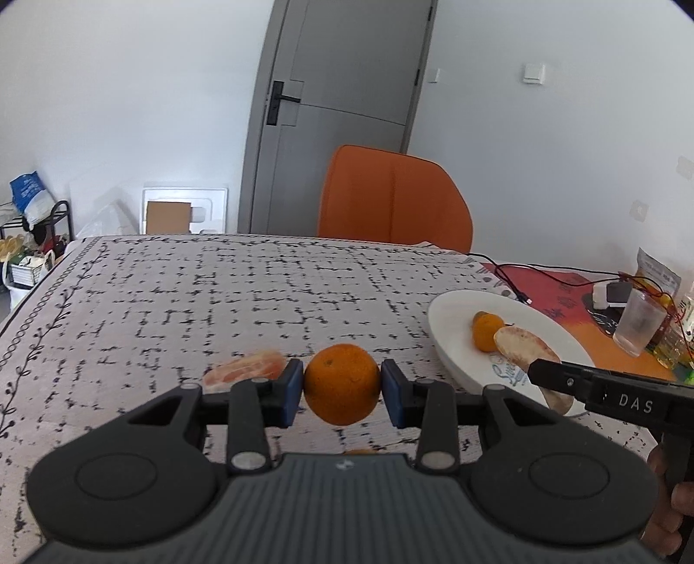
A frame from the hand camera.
**Question:** Where along the depth axis is the point at 550,418, counting from the camera? Use cm. Use a full sentence.
**Answer:** In camera coordinates, the point at 550,418 has a depth of 7.0cm.

**Question:** Depth to the point at 435,403, please. Use cm. Tell me briefly.
**Answer:** Measured from the camera, the point at 435,403 is 8.6cm away.

**Question:** what is distance of the point at 149,231 to the camera
Use cm. Tell me briefly.
**Answer:** The point at 149,231 is at a depth of 142.2cm.

**Question:** what is distance between the point at 119,412 and the point at 103,330
Use cm. Tell me briefly.
**Answer:** The point at 119,412 and the point at 103,330 are 9.9cm apart.

**Question:** closer to camera: the point at 292,70 or the patterned tablecloth located at 216,303? Use a full sentence.
**Answer:** Comparing how far the point at 292,70 and the patterned tablecloth located at 216,303 are from the camera, the nearer is the patterned tablecloth located at 216,303.

